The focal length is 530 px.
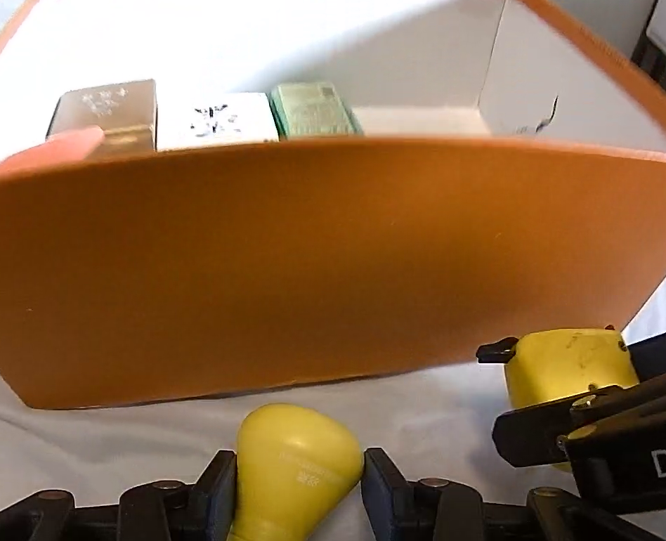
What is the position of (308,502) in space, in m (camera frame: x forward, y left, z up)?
(0.125, 0.006, -0.059)

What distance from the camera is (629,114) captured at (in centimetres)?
24.1

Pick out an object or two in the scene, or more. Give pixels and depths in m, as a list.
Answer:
- yellow bulb-shaped cap (296, 473): 0.126 m
- orange box (303, 284): 0.173 m

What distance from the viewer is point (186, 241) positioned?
5.77 inches

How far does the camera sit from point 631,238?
196 millimetres

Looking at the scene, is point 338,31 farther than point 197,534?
Yes

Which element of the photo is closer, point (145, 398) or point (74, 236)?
point (74, 236)

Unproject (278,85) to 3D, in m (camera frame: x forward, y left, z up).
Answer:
(0.346, 0.036, 0.129)

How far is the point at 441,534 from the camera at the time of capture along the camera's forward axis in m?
0.079

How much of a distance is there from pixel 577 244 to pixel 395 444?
0.111 meters

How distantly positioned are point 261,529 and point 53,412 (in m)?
0.128

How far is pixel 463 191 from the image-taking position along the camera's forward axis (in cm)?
15.6

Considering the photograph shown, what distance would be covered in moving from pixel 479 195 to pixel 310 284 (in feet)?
0.204

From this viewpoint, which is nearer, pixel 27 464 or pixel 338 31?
pixel 27 464

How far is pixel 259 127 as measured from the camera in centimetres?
30.5

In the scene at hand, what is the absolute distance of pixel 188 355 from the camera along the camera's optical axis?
0.190 metres

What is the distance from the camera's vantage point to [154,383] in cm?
19.9
